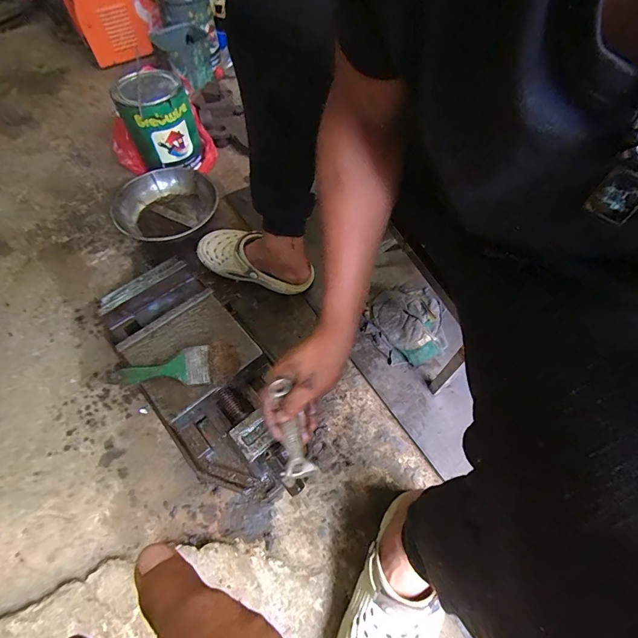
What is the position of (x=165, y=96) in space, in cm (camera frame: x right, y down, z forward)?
(-36.6, -53.0, 85.8)

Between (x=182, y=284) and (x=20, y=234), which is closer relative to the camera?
(x=182, y=284)

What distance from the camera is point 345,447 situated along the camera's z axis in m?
0.630

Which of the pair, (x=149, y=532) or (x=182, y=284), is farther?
(x=182, y=284)

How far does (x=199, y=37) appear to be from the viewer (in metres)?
1.139

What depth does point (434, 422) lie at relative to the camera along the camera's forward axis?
25.34 inches

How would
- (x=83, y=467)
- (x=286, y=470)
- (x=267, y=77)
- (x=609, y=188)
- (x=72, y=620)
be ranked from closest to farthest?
1. (x=609, y=188)
2. (x=286, y=470)
3. (x=72, y=620)
4. (x=83, y=467)
5. (x=267, y=77)

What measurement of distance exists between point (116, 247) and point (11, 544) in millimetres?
640

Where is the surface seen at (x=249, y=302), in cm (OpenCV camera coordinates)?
(-14.9, -3.5, 77.4)

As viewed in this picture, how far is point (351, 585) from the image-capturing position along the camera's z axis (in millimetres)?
537

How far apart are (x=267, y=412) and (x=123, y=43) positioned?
168.6 centimetres

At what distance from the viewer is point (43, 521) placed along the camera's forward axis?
592mm

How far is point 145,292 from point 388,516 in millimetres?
575

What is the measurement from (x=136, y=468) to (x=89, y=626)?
0.683 feet

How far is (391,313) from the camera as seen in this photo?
0.717 metres

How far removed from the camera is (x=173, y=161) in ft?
3.229

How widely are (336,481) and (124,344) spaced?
0.427m

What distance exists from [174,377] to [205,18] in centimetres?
127.1

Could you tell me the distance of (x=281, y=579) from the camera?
0.530m

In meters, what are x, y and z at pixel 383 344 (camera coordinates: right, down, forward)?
(0.127, 0.051, 0.711)

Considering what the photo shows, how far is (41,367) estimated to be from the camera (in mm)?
744

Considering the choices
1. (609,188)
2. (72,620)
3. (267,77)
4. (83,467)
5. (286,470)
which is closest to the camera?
(609,188)

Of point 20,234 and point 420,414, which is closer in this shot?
point 420,414
